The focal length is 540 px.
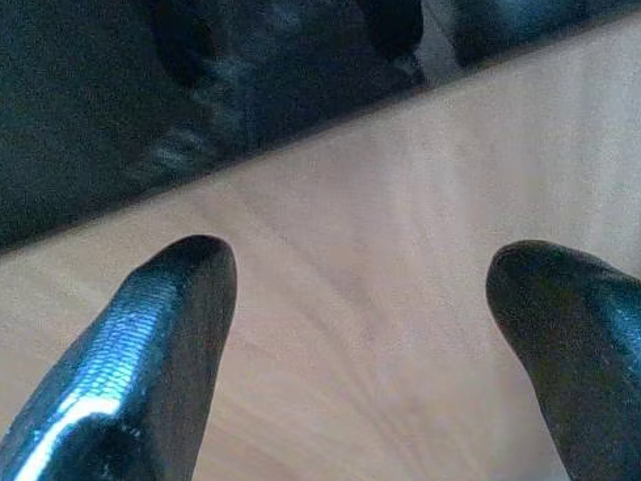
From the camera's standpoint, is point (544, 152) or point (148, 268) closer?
point (148, 268)

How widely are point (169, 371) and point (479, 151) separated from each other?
0.151 meters

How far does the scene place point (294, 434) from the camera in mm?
410

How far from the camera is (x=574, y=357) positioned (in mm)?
72

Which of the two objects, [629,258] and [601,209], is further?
[629,258]

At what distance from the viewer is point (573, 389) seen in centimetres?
7.3

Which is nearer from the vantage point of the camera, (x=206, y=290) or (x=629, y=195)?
(x=206, y=290)

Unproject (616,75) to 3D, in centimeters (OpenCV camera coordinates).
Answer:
(9.9, -5.5, 17.0)

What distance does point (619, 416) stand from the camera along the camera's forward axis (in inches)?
2.46

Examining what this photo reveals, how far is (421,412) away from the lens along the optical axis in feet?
1.381

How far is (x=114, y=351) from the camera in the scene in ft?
0.201

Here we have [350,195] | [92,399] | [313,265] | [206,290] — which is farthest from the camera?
[313,265]

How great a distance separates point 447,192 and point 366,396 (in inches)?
8.44

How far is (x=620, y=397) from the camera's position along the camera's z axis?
6.2 centimetres

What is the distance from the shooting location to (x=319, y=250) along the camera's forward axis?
0.216m

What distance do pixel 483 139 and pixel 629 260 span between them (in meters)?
0.157

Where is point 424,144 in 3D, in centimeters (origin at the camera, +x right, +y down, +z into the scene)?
(3.5, -3.3, 17.7)

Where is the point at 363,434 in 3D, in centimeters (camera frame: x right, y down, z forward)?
(3.6, 16.2, 44.3)

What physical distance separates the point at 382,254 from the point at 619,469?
16.7 cm

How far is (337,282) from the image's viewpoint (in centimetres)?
24.0

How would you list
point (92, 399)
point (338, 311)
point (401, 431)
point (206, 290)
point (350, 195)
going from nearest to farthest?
1. point (92, 399)
2. point (206, 290)
3. point (350, 195)
4. point (338, 311)
5. point (401, 431)

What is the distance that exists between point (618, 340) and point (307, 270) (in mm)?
169

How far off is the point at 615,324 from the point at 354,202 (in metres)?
0.135
